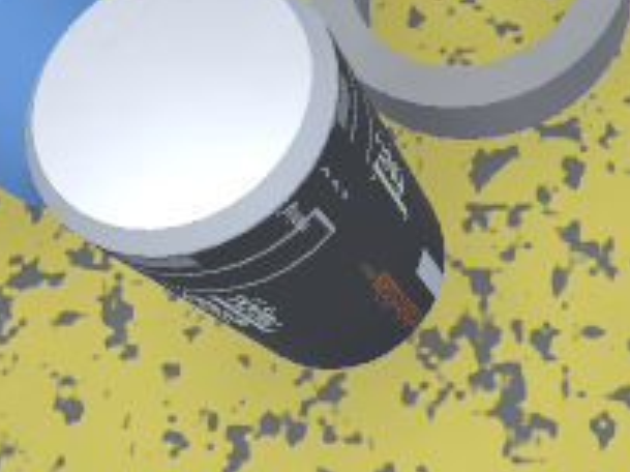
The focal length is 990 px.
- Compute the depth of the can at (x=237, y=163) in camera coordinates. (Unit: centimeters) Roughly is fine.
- approximately 19 centimetres
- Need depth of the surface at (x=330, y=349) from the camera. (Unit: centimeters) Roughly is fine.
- approximately 27 centimetres
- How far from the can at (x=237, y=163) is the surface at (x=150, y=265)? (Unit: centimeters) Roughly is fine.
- approximately 3 centimetres
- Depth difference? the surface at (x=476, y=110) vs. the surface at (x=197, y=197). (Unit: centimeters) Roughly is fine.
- approximately 10 centimetres
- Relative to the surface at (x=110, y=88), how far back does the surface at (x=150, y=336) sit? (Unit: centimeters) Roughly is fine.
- approximately 12 centimetres
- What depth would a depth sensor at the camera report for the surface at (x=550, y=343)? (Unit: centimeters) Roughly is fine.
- approximately 29 centimetres
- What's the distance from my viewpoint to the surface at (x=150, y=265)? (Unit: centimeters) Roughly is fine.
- approximately 20 centimetres
